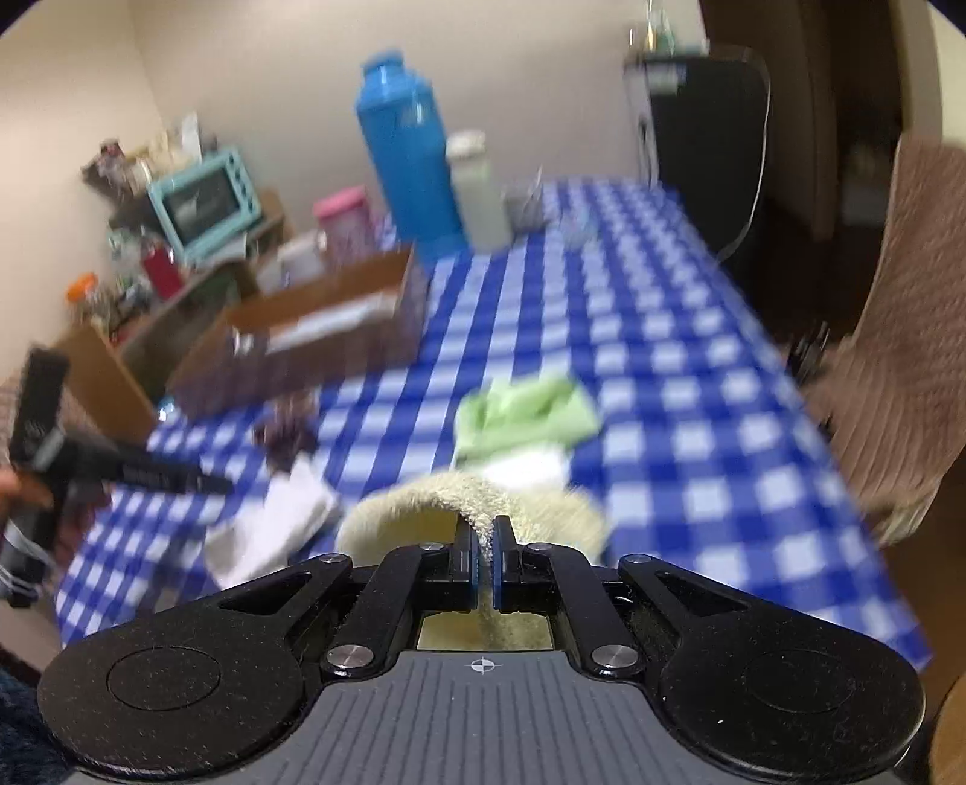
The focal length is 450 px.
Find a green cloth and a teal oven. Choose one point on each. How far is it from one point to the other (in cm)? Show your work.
Green cloth: pixel (535, 410), depth ≈ 36.5 cm
Teal oven: pixel (209, 203), depth ≈ 116.4 cm
Difference across the image ≈ 116.9 cm
Depth difference = 116.4 − 36.5 = 79.9 cm
Total distance = √(difference across the image² + depth difference²) = √(116.9² + 79.9²) = 141.6 cm
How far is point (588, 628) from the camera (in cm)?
6.4
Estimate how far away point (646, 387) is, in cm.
38.4
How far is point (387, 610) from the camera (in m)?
0.069
